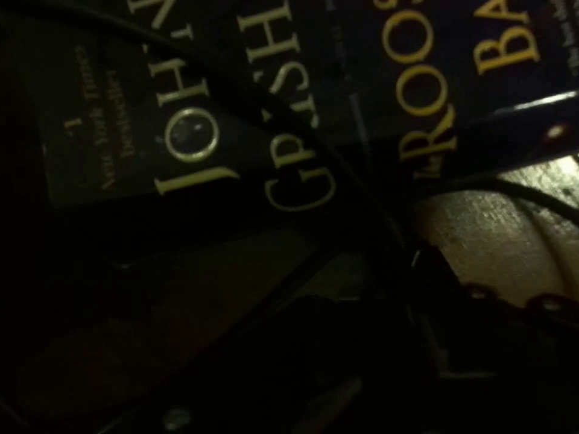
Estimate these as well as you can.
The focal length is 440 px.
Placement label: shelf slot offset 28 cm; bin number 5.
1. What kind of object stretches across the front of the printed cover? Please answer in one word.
Cable
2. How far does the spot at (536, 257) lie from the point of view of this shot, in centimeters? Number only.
16.9
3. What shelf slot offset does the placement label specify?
28 cm
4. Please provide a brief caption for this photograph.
Dark close-up of a novel and cables
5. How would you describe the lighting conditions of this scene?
Very dim, mostly in shadow
